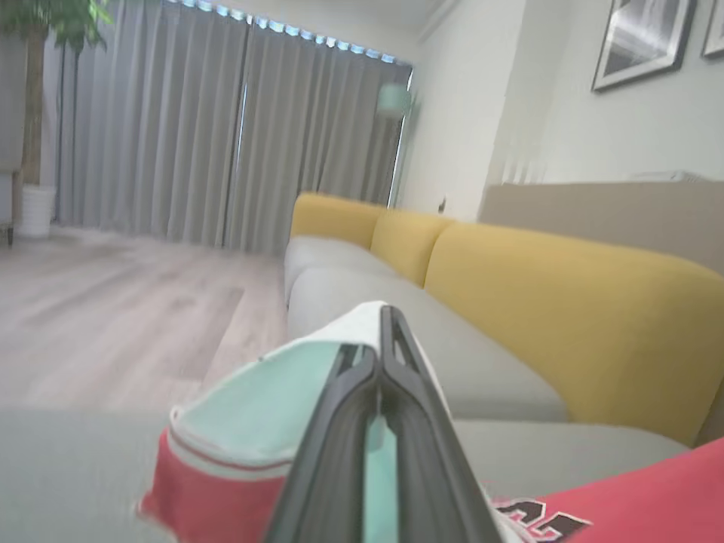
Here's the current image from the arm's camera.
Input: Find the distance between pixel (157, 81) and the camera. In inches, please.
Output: 132.0 inches.
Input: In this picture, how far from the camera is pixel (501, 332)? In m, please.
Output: 1.117 metres.
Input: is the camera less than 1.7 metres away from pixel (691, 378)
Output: Yes.
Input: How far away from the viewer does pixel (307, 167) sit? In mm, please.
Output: 3715 millimetres.
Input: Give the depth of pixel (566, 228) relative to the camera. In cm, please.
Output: 135.7 centimetres.
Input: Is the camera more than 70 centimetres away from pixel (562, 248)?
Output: Yes.
